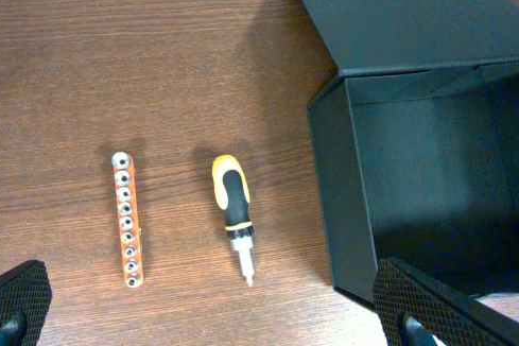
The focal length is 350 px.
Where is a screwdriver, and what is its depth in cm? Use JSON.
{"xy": [230, 188], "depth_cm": 30.2}
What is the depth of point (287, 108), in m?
0.351
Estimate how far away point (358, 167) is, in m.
0.265
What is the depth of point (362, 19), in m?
0.311
